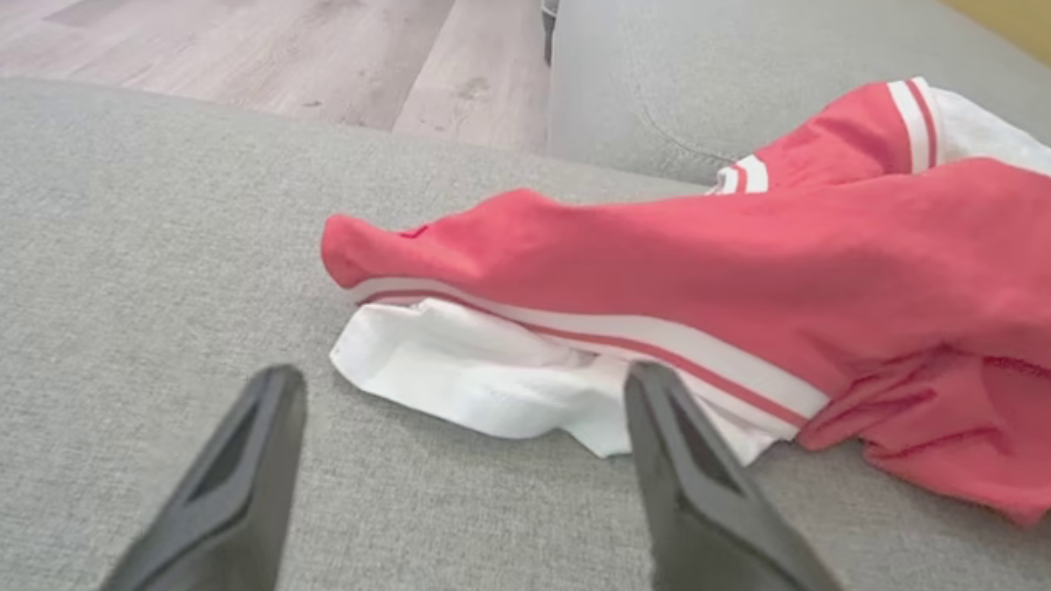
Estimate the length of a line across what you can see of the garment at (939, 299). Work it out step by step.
True size: about 9.5 cm
Edge pixels: (884, 467), (987, 159)
Size in pixels = sqrt((987 - 884)^2 + (467 - 159)^2) = 325 px
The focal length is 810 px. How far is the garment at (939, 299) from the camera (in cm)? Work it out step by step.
Distance from the camera = focal length * true size / size in pixels = 810 * 9.5 / 325 = 23.7 cm
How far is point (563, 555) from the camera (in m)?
0.206
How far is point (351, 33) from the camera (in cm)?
173.0
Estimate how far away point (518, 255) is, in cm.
23.4
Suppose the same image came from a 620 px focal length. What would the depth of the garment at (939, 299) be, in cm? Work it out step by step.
Distance from the camera = focal length * true size / size in pixels = 620 * 9.5 / 325 = 18.1 cm
